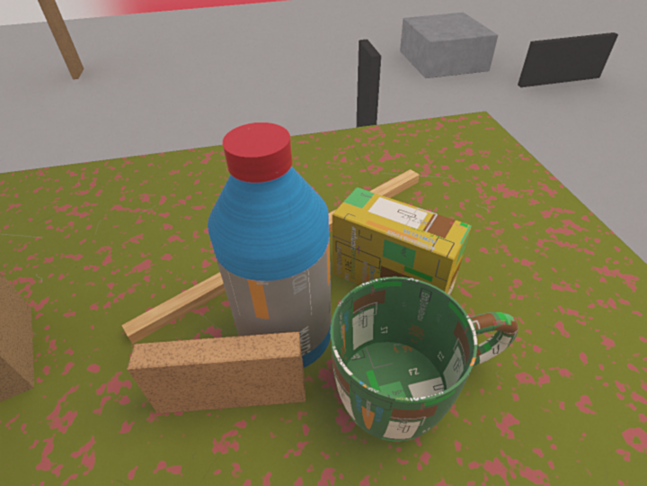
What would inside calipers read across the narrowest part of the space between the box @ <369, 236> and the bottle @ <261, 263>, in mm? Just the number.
29
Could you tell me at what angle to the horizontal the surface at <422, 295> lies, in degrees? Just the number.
89
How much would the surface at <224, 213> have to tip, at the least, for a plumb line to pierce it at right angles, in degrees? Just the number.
58
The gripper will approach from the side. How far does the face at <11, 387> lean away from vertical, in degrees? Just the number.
0
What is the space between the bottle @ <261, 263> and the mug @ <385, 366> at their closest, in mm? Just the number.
13
